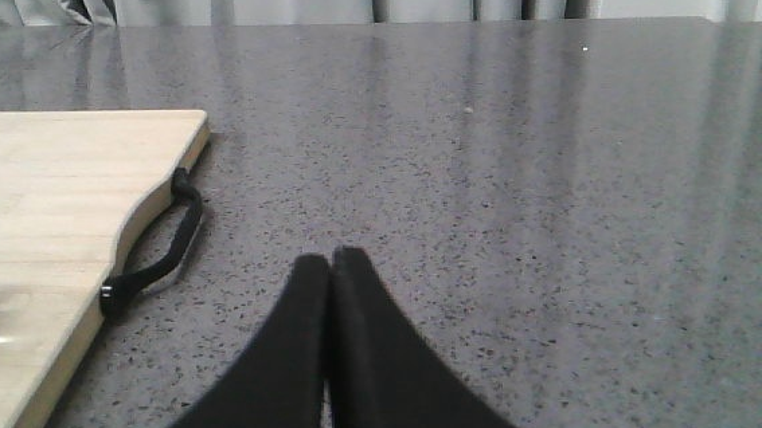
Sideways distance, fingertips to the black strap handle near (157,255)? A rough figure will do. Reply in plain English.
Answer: The sideways correction needed to align the end effector with the black strap handle near (157,255) is 8 centimetres left.
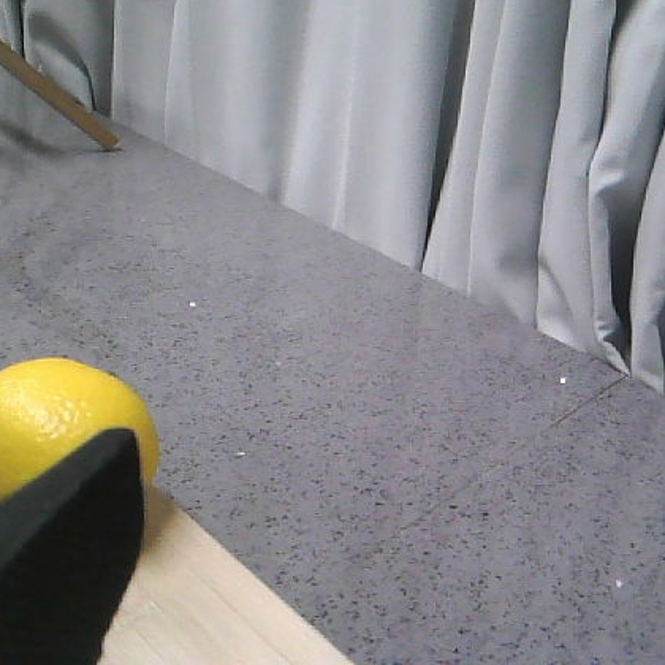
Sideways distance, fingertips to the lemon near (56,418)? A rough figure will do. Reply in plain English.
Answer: The sideways correction needed to align the end effector with the lemon near (56,418) is 14 centimetres left.
